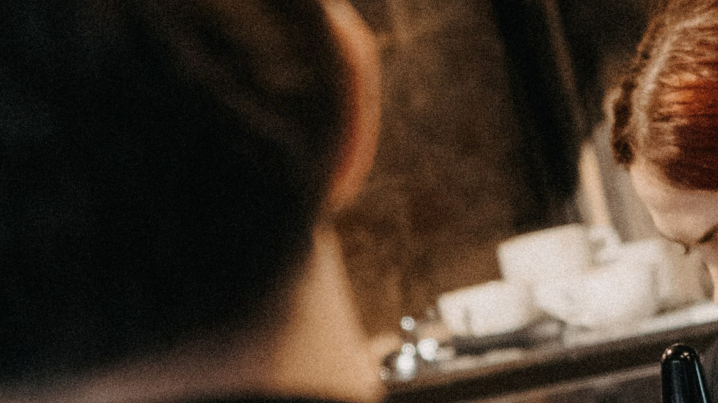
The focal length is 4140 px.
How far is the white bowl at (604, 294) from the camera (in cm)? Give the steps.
Edge pixels: (539, 304), (656, 272)
Real size ≈ 9.4 cm
Size in the image = √((656 - 539)² + (304 - 272)²) = 121 px
Depth = focal length × real size / size in the image = 4140 × 9.4 / 121 = 321.6 cm
